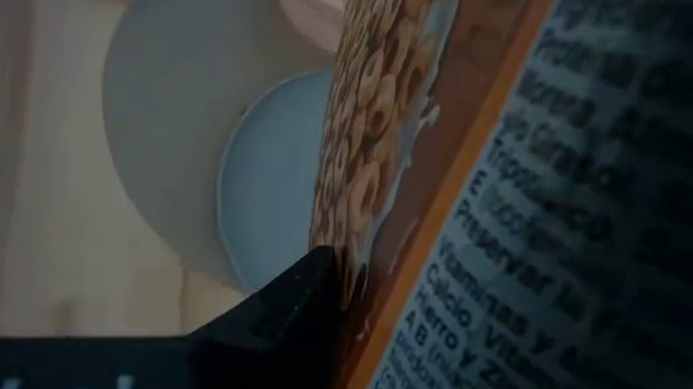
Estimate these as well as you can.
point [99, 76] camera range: 32.8 cm
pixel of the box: [544, 207]
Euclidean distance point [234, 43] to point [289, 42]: 5.4 cm
